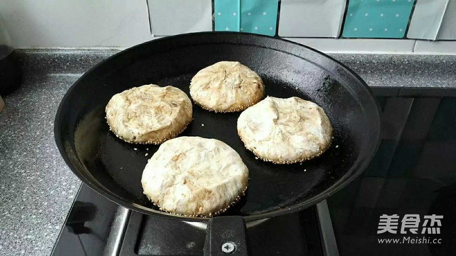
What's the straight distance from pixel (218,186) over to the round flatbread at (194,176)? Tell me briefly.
Approximately 3 cm.
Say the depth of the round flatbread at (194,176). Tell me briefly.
The camera is 55 cm from the round flatbread at (194,176).
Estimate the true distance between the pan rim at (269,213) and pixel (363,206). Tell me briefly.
roughly 16 cm
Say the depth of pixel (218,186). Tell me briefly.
53 cm, roughly.
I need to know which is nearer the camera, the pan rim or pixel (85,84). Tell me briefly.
The pan rim, by the look of it.
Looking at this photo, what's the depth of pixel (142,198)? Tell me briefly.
Maybe 56 cm.
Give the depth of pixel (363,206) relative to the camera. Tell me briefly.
About 60 cm.
